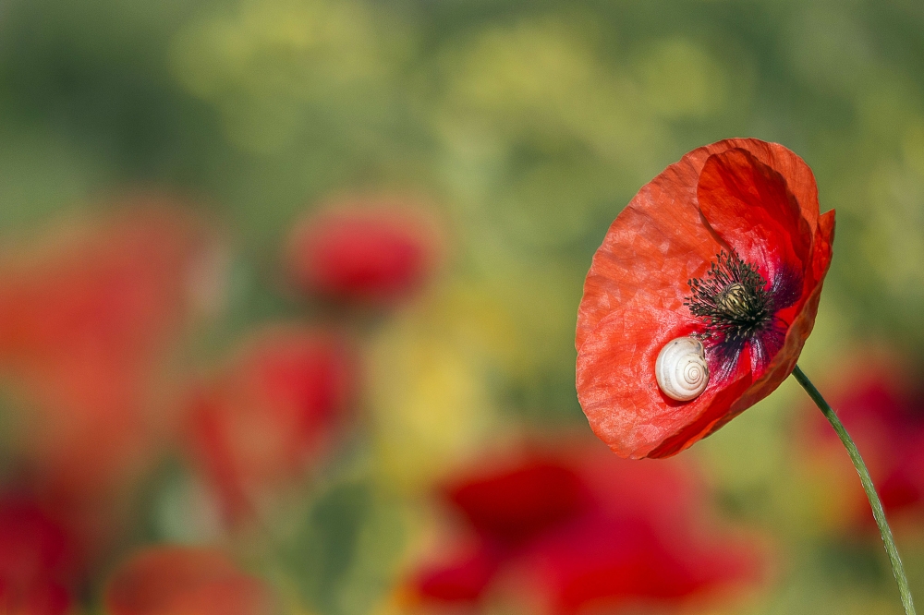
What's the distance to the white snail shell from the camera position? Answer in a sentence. It's 23.8 cm away.
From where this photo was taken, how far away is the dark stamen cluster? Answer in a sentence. It's roughly 25.5 cm from the lens.
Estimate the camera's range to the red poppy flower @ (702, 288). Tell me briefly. Roughly 25.7 cm.
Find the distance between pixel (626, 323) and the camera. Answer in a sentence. The camera is 24.9 cm from pixel (626, 323).
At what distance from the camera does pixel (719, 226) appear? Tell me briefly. Looks like 25.1 cm.
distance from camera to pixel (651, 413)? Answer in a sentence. I'd say 24.3 cm.
